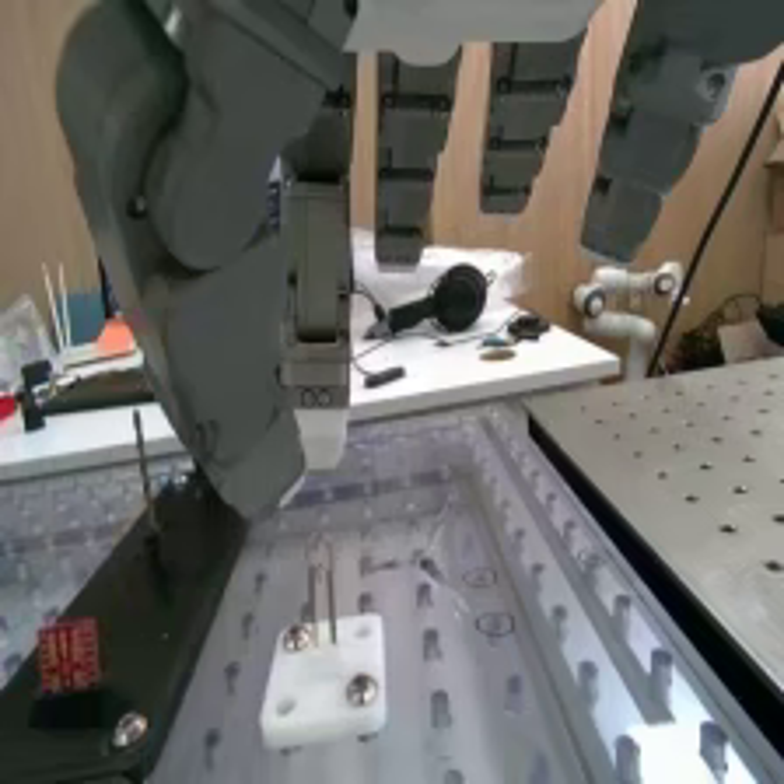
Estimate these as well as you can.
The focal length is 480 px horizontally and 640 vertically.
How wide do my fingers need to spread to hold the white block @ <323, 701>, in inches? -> 1.5 inches
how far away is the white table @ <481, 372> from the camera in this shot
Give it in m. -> 0.712 metres
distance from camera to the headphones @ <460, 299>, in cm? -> 94.9 centimetres
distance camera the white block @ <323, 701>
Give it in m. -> 0.152 metres
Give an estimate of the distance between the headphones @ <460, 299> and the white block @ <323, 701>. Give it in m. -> 0.837 metres
